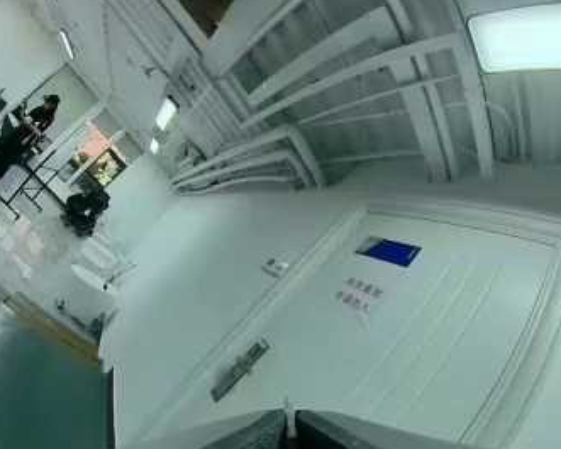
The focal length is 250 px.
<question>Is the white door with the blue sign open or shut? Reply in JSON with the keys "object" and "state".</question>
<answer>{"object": "white door", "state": "shut"}</answer>
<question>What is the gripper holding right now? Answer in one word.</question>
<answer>Nothing</answer>
<question>Estimate the true distance between the slim grey door lock at pixel (241, 370) and pixel (100, 143). Use cm.</question>
<answer>520 cm.</answer>
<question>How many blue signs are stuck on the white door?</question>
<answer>Just one</answer>
<question>Pixel (180, 66) is further than pixel (361, 166) by how much? Use cm.</question>
<answer>74 cm.</answer>
<question>Depth check: is pixel (100, 143) in front of the slim grey door lock at pixel (241, 370) from the camera's point of view?</question>
<answer>No.</answer>
<question>How far is pixel (114, 126) from me, looking through this camera? Use cm.</question>
<answer>448 cm.</answer>
